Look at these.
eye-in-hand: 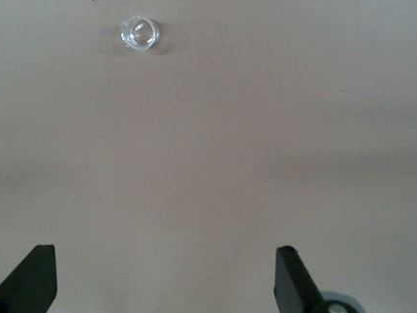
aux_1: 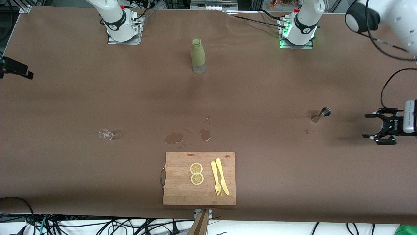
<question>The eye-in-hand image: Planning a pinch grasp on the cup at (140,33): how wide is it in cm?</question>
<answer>Approximately 6.3 cm</answer>
